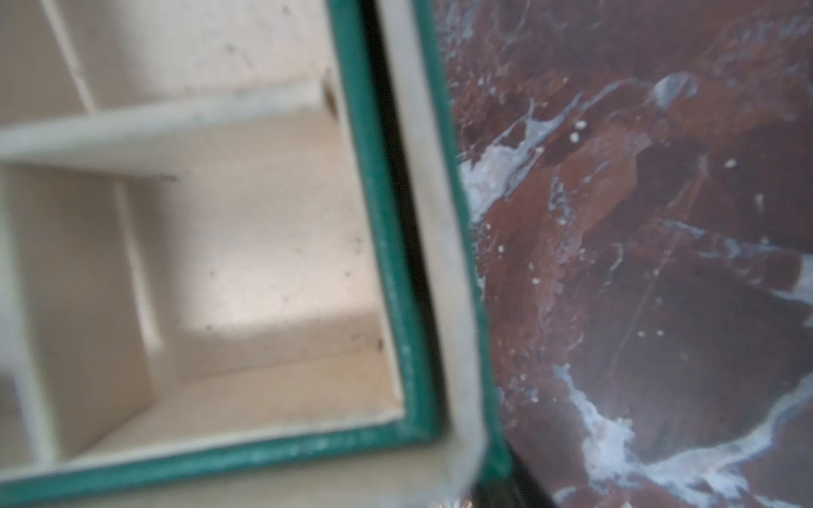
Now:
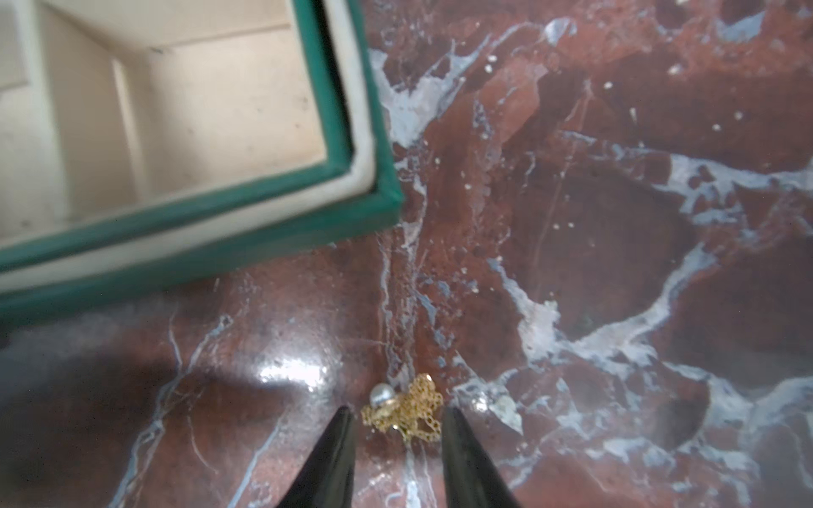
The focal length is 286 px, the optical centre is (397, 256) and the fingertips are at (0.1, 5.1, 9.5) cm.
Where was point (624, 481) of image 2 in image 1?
out of view
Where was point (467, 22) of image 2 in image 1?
[551, 76]
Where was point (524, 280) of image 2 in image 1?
[595, 393]
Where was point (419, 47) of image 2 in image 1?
[488, 107]
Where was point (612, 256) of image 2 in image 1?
[707, 373]
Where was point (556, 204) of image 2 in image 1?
[644, 308]
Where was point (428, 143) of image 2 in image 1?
[491, 227]
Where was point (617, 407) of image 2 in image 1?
out of view
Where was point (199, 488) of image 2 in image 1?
out of view
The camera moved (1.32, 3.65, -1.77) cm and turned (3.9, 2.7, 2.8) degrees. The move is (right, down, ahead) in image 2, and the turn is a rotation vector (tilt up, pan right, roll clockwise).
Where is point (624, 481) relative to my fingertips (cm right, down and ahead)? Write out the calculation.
Match in image 1: out of view, so can't triangulate
Estimated depth ≈ 11.5 cm
Right of the camera ≈ 9.2 cm
Down from the camera ≈ 8.5 cm
From the fingertips = (right, down, depth) - fingertips = (9.2, 8.5, 11.5) - (0.1, 5.1, 9.5) = (9.1, 3.4, 2.0) cm
Between the fingers? no
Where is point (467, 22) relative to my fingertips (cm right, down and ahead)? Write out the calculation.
Match in image 1: (551, 76)
Lens distortion: small, but non-square pixels can throw off triangulation
Estimated depth ≈ 10.8 cm
Right of the camera ≈ 2.7 cm
Down from the camera ≈ -8.3 cm
From the fingertips = (right, down, depth) - fingertips = (2.7, -8.3, 10.8) - (0.1, 5.1, 9.5) = (2.6, -13.4, 1.3) cm
Between the fingers? no
